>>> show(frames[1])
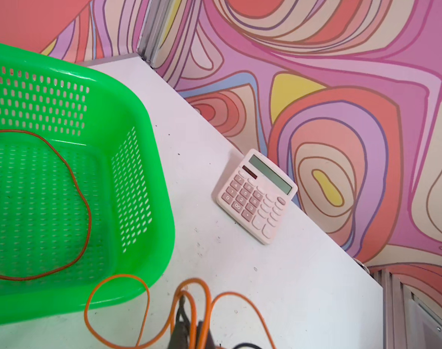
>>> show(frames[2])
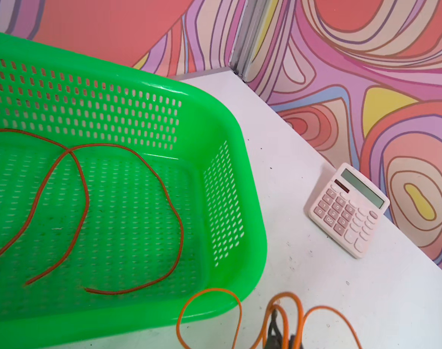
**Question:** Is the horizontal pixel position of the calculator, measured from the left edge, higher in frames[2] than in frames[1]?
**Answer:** Yes.

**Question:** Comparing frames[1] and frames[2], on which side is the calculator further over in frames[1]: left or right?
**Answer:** Left.

